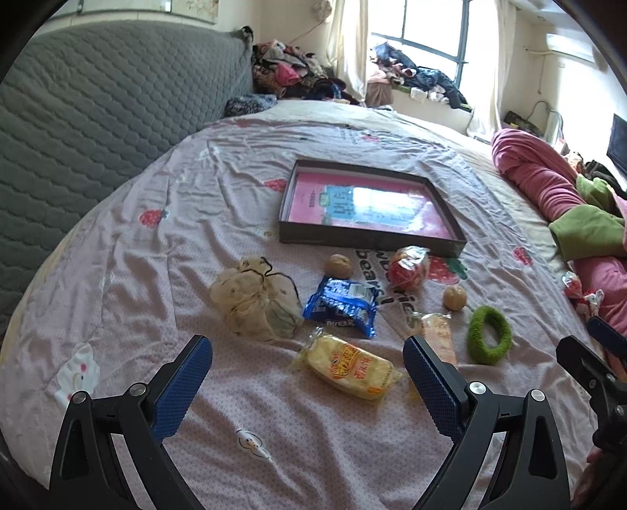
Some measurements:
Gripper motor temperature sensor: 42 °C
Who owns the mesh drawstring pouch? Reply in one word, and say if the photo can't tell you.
Unknown
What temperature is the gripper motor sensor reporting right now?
42 °C
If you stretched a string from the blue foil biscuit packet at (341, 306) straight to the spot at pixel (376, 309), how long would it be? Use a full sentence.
The segment joining the blue foil biscuit packet at (341, 306) and the spot at pixel (376, 309) has a length of 5.6cm.
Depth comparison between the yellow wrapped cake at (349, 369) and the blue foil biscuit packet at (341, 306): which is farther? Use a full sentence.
In this photo, of the yellow wrapped cake at (349, 369) and the blue foil biscuit packet at (341, 306), the more distant one is the blue foil biscuit packet.
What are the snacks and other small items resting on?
A bed with a patterned sheet
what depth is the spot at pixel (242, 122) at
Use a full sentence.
The camera is separated from the spot at pixel (242, 122) by 76.5cm.
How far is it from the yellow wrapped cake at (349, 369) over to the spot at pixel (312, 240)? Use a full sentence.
Taking depth into account, the yellow wrapped cake at (349, 369) and the spot at pixel (312, 240) are 20.4cm apart.
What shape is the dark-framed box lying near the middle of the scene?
Rectangular
